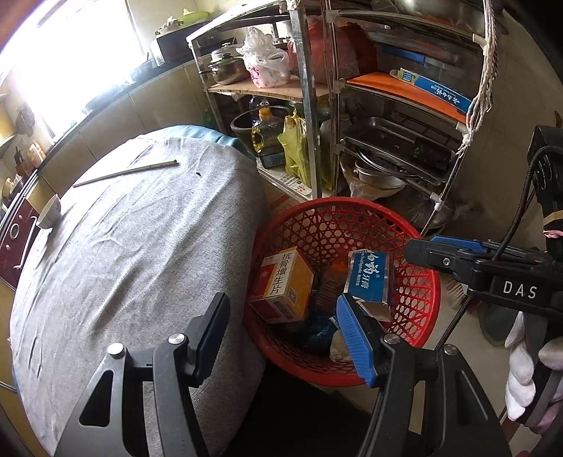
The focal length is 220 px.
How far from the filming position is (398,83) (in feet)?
1.148

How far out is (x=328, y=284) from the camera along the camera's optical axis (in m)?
0.276

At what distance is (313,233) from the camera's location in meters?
0.330

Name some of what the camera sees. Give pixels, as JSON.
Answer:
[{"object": "black braided cable", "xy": [519, 200]}, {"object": "white glove", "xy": [527, 372]}]

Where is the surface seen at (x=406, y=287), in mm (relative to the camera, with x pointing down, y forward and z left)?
(66, 266, -179)

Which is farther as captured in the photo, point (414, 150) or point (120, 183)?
point (414, 150)

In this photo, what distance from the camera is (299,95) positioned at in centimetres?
46.8

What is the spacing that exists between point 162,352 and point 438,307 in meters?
0.253

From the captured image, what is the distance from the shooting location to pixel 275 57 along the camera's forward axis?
1.458 feet

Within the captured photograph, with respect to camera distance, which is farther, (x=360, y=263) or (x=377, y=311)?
(x=360, y=263)

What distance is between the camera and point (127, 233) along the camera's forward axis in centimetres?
25.6

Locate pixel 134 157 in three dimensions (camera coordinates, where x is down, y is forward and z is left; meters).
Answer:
(-0.205, 0.408, 0.357)

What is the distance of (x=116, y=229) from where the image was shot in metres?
0.267

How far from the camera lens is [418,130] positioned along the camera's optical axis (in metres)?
0.583

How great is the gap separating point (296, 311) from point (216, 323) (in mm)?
141

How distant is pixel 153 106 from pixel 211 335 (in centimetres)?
162.1

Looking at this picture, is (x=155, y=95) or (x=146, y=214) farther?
(x=155, y=95)

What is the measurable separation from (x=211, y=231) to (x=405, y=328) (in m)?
0.260
